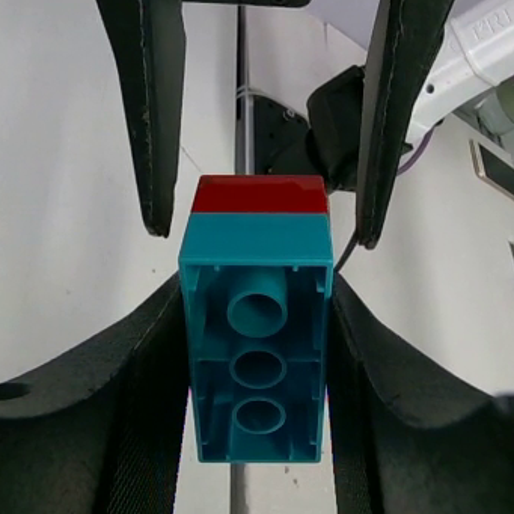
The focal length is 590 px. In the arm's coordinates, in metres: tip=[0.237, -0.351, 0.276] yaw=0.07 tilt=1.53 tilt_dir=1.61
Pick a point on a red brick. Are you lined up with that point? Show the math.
Red brick: pixel (258, 198)
Where the gripper would land if lowered straight down: (259, 281)
Gap right in the picture ≈ -0.013 m
Gap up in the picture ≈ 0.010 m
Picture right, in the arm's axes = (cos(yaw), sin(yaw)) = (cos(0.07), sin(0.07)) = (0.998, 0.070)
Picture up, in the arm's axes = (-sin(yaw), cos(yaw)) = (-0.070, 0.998)
Move = gap right · picture right + gap up · picture up = -0.013 · (0.998, 0.070) + 0.010 · (-0.070, 0.998) = (-0.014, 0.009) m
Goal = tip + move = (0.237, -0.351) + (-0.014, 0.009) = (0.223, -0.342) m
Length of the move = √((-0.014)² + 0.009²) = 0.017 m
Lined up (within 0.02 m)? 0.017 < 0.02, so yes
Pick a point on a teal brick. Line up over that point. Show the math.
Teal brick: pixel (257, 351)
Where the gripper would land if lowered straight down: (259, 281)
Gap right in the picture ≈ -0.001 m
Gap up in the picture ≈ -0.021 m
Picture right, in the arm's axes = (cos(yaw), sin(yaw)) = (cos(0.07), sin(0.07)) = (0.998, 0.070)
Picture up, in the arm's axes = (-sin(yaw), cos(yaw)) = (-0.070, 0.998)
Move = gap right · picture right + gap up · picture up = -0.001 · (0.998, 0.070) + (-0.021) · (-0.070, 0.998) = (0.000, -0.021) m
Goal = tip + move = (0.237, -0.351) + (0.000, -0.021) = (0.237, -0.372) m
Length of the move = √(0.000² + (-0.021)²) = 0.021 m
Lined up already (within 0.02 m)? 0.021 ≥ 0.02, so no
